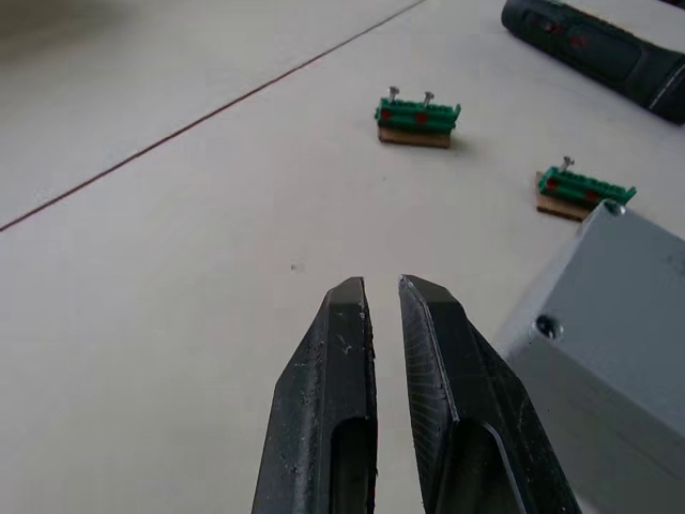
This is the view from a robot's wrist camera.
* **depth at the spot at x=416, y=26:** 13.7 inches
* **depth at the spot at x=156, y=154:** 8.5 inches
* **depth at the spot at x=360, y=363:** 2.6 inches
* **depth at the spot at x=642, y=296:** 5.3 inches
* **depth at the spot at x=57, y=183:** 7.7 inches
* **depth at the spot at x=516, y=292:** 7.8 inches
